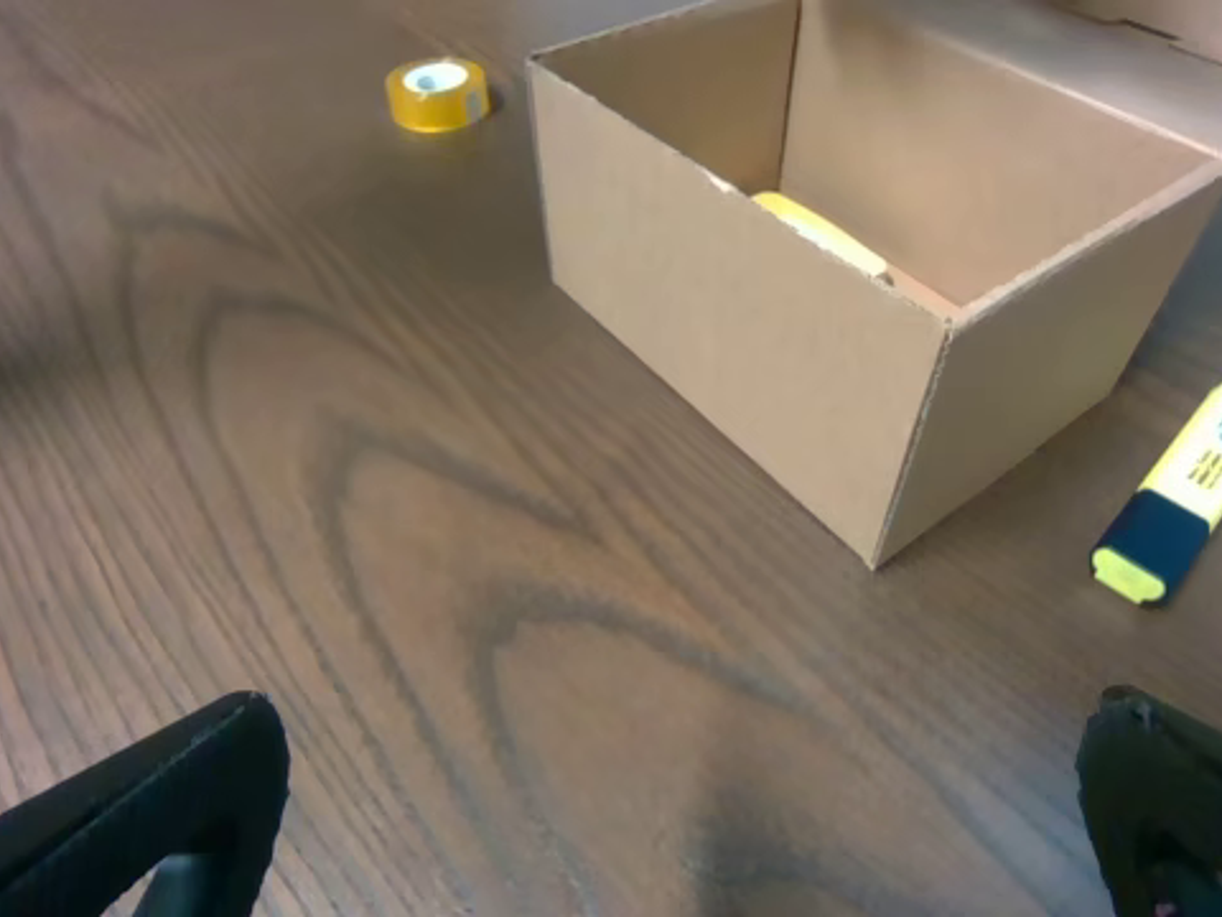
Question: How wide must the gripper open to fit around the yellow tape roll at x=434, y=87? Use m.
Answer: 0.055 metres

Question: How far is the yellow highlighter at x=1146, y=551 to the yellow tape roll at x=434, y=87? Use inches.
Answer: 16.2 inches

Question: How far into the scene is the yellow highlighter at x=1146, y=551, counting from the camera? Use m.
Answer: 0.253 metres

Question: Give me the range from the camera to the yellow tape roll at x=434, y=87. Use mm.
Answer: 451 millimetres

